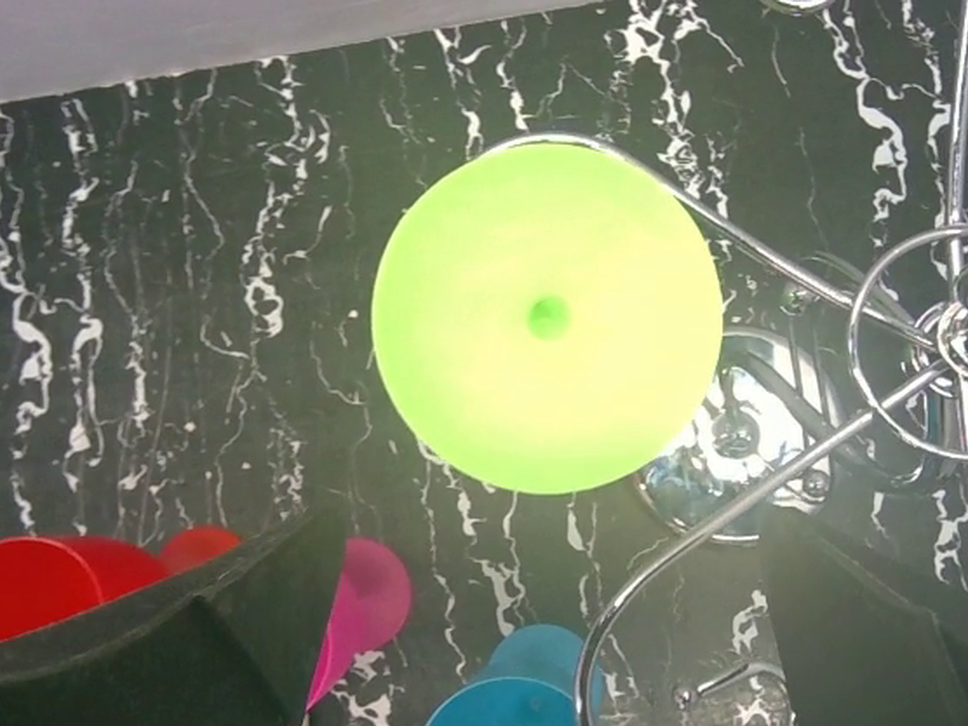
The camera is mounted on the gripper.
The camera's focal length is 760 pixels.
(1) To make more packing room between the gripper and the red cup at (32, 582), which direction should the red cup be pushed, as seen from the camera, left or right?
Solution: left
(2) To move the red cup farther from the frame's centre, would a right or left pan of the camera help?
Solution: right
